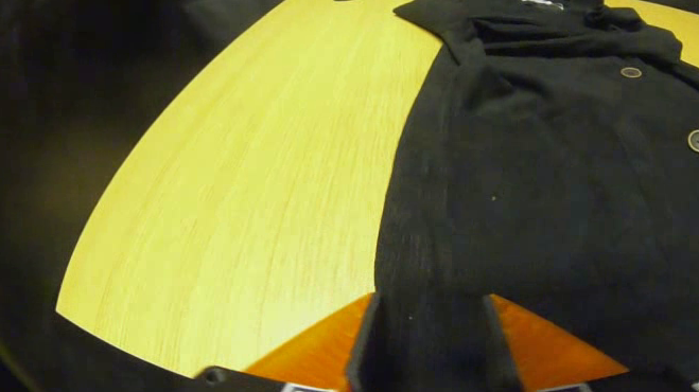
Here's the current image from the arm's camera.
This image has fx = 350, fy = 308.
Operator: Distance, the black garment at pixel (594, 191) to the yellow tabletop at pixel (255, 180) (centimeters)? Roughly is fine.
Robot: Around 21 centimeters.
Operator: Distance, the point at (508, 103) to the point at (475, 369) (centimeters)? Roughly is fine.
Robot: Around 20 centimeters.
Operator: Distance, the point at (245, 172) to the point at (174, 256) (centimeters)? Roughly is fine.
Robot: Around 8 centimeters.
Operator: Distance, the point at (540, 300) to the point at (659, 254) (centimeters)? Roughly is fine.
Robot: Around 7 centimeters.
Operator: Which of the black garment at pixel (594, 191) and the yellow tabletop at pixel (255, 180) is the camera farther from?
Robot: The yellow tabletop sits farther back.
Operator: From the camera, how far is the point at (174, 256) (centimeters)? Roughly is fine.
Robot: Its depth is about 18 centimeters.
